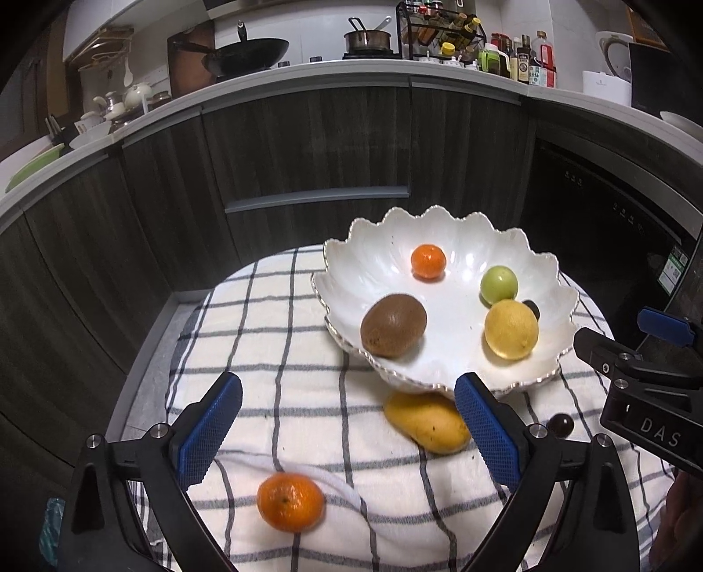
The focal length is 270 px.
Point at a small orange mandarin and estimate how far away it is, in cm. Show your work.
Position in the image: (429, 262)
Endpoints: (428, 244), (428, 281)
Apparent span = 281 - 244 = 37 px
Real span: about 4.7 cm
Depth = focal length * real span / apparent span = 270 * 4.7 / 37 = 34.3 cm
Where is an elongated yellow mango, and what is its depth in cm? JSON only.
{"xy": [429, 423], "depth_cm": 18.0}
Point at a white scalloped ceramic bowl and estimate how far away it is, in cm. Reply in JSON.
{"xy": [443, 281], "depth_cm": 33.7}
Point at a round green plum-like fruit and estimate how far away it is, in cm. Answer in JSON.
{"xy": [498, 284], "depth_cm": 27.2}
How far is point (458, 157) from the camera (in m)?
0.68
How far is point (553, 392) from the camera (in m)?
0.21
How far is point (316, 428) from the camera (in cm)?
21.5
